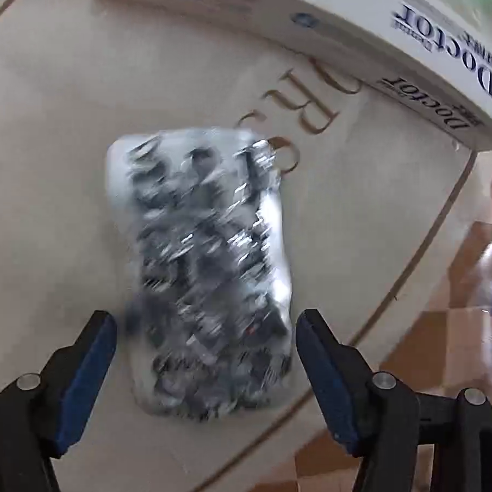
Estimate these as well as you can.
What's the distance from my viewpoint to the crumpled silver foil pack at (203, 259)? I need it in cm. 12.2 centimeters
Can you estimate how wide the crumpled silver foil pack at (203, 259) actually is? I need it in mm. 60 millimeters
